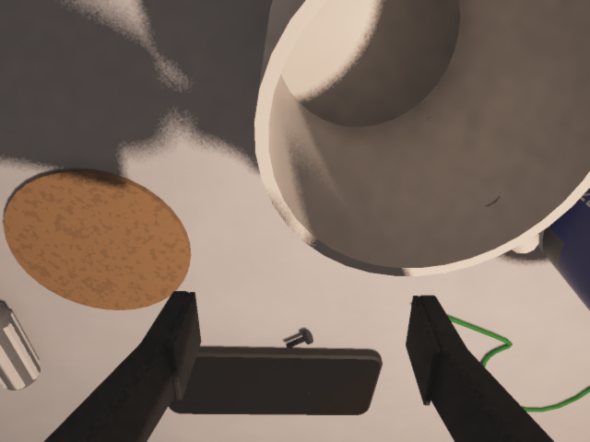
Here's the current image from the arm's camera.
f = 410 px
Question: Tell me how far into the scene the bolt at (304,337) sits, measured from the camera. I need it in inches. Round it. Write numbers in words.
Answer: eleven inches

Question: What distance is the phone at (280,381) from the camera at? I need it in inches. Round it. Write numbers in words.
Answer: twelve inches

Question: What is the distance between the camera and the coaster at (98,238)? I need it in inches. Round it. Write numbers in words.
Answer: nine inches

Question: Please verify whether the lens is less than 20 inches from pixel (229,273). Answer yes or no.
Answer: yes

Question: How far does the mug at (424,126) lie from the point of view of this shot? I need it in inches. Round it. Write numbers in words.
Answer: seven inches

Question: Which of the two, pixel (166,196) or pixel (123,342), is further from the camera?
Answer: pixel (123,342)

